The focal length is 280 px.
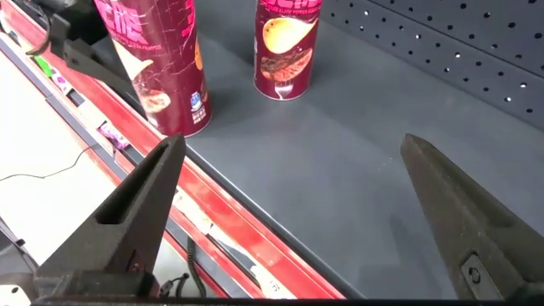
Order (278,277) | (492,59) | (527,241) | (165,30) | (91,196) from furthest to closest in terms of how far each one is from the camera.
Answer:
(91,196) > (492,59) > (278,277) > (165,30) > (527,241)

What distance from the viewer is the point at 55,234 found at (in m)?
1.06

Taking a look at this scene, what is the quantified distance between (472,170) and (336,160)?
14.0 cm

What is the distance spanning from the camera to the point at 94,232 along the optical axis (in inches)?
2.76

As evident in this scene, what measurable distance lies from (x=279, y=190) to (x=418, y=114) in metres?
0.19

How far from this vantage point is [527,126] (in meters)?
0.33

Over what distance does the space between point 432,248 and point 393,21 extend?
0.909 ft

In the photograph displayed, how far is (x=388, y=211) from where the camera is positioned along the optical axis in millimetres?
250

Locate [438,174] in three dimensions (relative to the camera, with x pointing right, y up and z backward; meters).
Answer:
(0.053, -0.007, -0.091)

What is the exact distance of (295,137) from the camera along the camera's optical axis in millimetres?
289

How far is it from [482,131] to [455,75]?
80 millimetres

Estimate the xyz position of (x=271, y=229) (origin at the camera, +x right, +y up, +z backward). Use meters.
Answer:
(-0.001, -0.063, -0.231)

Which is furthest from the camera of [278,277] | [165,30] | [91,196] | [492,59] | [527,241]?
[91,196]

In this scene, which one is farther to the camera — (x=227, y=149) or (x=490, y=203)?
(x=227, y=149)

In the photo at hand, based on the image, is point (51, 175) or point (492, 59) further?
point (51, 175)

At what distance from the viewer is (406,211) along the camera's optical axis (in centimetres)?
25.2

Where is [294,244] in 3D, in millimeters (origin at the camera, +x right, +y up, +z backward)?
(18, -74, -228)

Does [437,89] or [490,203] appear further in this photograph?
[437,89]

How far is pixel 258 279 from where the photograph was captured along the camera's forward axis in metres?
0.58

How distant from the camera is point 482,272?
0.07 metres

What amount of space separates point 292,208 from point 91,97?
0.922 ft

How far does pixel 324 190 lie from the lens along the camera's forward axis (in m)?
0.26
